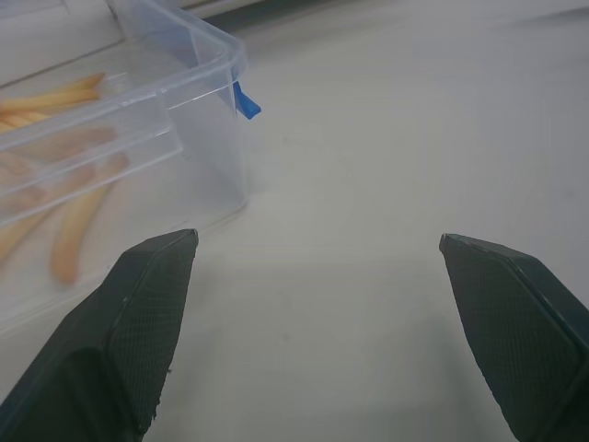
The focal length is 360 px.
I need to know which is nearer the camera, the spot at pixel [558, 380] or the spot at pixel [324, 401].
spot at pixel [558, 380]
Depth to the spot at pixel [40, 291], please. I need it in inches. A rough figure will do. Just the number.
5
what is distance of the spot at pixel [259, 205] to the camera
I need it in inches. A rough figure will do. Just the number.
6
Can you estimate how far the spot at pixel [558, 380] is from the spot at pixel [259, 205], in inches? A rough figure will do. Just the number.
5
